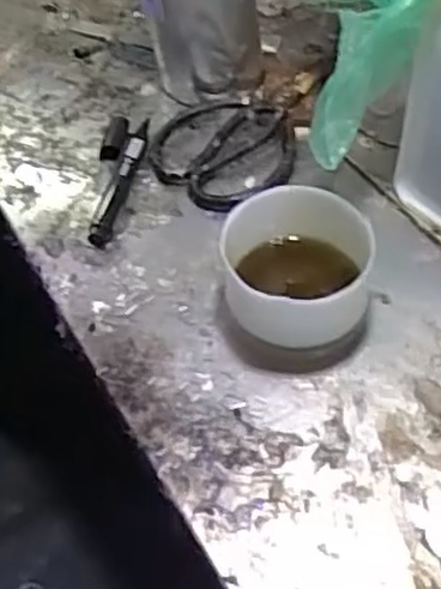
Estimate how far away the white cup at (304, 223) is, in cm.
50.6
